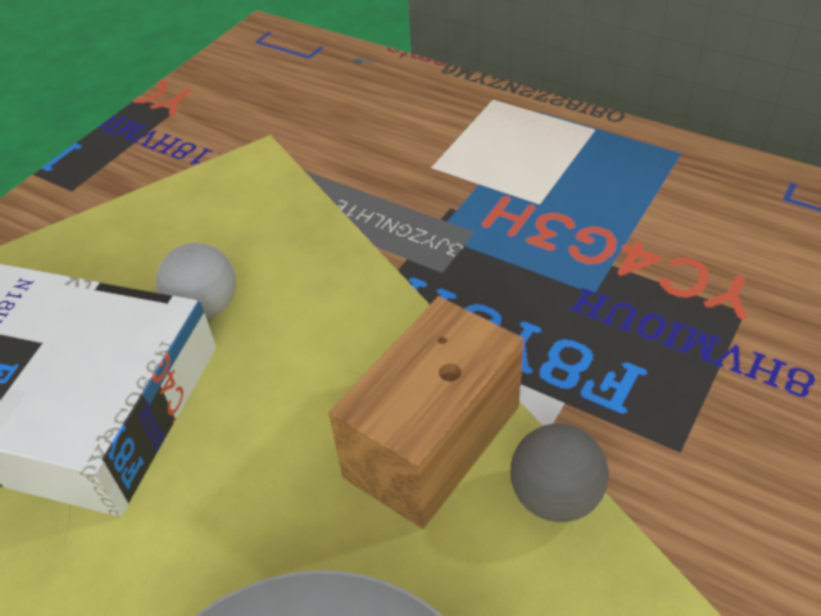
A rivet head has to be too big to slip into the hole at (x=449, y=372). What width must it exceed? 0.01 metres
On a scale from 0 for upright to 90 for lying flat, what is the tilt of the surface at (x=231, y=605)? 10°
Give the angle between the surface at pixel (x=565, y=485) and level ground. 47°
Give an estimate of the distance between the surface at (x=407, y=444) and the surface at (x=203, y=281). 0.15 metres
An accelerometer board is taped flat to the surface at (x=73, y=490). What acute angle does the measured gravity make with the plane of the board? 0°
